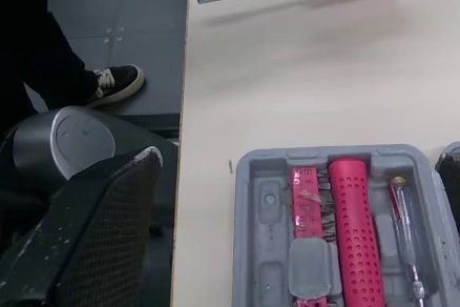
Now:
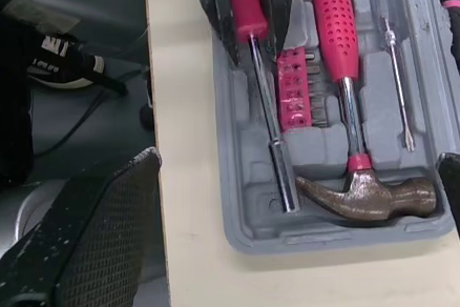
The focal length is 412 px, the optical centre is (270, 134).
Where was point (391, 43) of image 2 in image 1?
[419, 295]
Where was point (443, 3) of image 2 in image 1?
out of view
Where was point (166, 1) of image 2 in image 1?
[193, 225]
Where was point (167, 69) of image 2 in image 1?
[186, 301]
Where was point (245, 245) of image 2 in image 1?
out of view
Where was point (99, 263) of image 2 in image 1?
on the gripper
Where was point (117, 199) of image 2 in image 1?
on the gripper
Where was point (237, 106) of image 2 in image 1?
out of view
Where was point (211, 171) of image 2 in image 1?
out of view
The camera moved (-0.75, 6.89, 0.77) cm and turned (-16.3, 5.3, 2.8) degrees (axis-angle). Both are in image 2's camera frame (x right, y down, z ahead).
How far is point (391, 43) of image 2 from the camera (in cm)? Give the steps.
In image 1: (419, 295)
Lens distortion: small
Corrected for the turn = (419, 295) rotated by (16.3, -5.3, -2.8) degrees = (373, 162)
Disparity in y = 162 - 43 = 119 px
Pixels from centre = 162 - 134 = 28 px
Depth = (focal length * move down - pixels from centre * move ahead) / disparity = (412 * 6.89 - 28 * 0.77) / 119 = (2838.68 - 21.56) / 119 = 2817.12 / 119 = 23.7 cm
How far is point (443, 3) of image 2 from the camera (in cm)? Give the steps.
In image 1: out of view, so can't triangulate
Estimated depth ~ 23.7 cm
